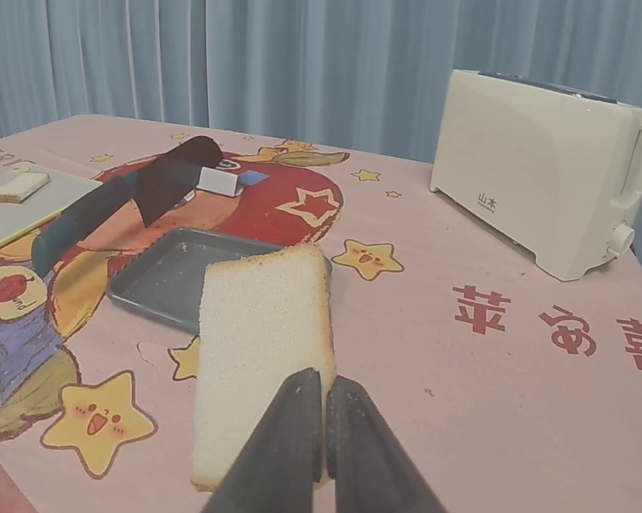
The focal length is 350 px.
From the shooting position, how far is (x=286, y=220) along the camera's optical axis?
362 millimetres

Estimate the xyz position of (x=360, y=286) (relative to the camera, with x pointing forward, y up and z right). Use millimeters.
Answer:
(279, -24, 31)

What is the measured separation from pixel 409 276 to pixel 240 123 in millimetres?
1082

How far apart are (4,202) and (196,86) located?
3.164 feet

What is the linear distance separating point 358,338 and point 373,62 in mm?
900

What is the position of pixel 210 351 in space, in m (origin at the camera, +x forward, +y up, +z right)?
(0.106, -0.030, -0.034)

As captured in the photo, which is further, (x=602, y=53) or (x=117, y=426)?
(x=602, y=53)

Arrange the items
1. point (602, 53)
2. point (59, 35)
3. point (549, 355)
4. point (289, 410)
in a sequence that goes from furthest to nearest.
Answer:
point (59, 35) > point (602, 53) > point (549, 355) > point (289, 410)

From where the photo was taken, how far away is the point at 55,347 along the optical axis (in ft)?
0.669

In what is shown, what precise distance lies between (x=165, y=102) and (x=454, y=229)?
131.8 cm

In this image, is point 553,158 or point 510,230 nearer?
point 553,158

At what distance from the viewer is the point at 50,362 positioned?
193mm

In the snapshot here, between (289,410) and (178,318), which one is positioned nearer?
(289,410)

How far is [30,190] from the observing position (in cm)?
37.1

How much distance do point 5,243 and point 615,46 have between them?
4.102 ft

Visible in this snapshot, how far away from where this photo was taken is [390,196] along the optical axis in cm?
42.0

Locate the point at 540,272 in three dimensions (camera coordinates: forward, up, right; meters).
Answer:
(0.294, -0.020, 0.203)

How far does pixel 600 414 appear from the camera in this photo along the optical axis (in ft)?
0.570

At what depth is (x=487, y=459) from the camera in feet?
0.530

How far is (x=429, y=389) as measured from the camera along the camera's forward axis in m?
0.200

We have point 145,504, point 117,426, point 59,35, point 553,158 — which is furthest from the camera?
point 59,35

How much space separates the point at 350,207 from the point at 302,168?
13.4 cm

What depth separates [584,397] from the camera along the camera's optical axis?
0.609 ft
